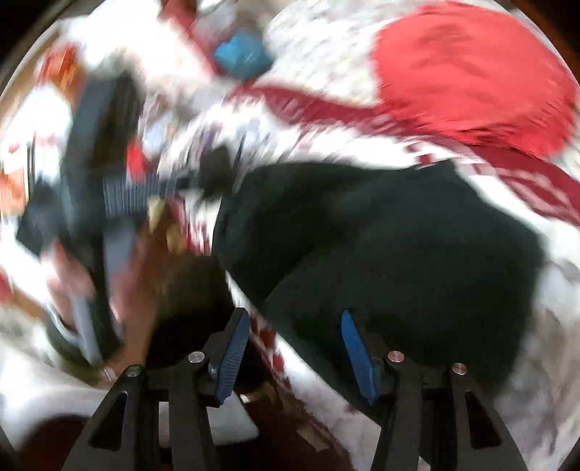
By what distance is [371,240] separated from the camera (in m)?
0.153

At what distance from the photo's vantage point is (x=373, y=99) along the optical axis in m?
0.376

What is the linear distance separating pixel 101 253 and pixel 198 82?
1529 millimetres

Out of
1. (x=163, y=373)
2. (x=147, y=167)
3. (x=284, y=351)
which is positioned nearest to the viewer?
(x=163, y=373)

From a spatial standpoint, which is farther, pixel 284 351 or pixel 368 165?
pixel 368 165

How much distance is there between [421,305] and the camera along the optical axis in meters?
0.117

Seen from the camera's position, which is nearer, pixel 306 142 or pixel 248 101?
pixel 306 142

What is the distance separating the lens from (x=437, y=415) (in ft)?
0.168

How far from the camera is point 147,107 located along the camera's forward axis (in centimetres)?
100.6

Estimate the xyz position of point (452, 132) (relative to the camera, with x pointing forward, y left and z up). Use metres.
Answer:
(0.200, -0.209, 0.162)

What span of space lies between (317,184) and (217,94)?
4.633 feet

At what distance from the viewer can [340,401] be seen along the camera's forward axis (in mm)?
152

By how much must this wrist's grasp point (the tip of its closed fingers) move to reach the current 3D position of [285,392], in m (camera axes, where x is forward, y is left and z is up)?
(0.086, 0.008, -0.114)

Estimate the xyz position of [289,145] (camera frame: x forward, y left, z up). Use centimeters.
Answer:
(39.6, 0.5, 21.6)

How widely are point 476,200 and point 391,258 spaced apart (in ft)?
0.291

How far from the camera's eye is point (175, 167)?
0.490m

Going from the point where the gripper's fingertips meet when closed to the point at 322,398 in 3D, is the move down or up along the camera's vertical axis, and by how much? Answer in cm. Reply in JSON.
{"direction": "down", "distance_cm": 8.8}

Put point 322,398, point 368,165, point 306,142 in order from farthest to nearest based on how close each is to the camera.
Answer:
point 306,142 > point 368,165 > point 322,398

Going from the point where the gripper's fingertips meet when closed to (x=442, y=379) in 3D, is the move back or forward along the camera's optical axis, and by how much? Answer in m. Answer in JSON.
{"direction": "back", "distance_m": 0.071}

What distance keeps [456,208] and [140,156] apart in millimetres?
1636

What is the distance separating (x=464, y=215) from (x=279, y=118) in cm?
46.4

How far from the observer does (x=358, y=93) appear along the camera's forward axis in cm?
40.8

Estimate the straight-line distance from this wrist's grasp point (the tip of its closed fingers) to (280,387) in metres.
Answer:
0.147

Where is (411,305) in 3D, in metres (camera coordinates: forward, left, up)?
(0.120, -0.073, -0.030)

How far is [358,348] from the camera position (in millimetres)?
87

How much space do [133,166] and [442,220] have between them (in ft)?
5.614

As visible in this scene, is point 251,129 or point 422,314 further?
point 251,129
